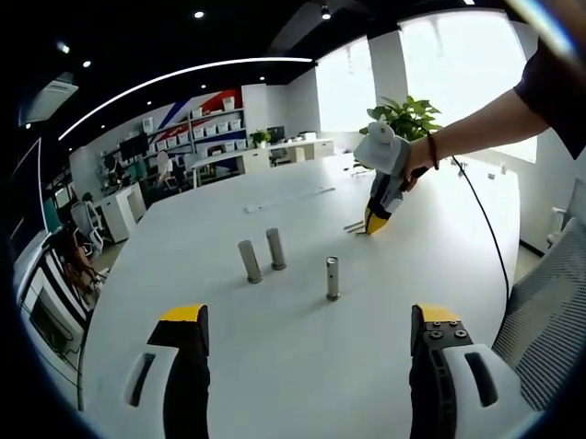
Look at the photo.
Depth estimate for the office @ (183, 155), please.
429 centimeters.
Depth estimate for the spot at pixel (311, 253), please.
33 centimeters.
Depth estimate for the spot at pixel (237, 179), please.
101 centimeters.
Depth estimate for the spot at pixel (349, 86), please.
296 centimeters.
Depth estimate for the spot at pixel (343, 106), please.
332 centimeters.
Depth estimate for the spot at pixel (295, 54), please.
332 centimeters.
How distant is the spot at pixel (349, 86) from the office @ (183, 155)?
419 centimeters.
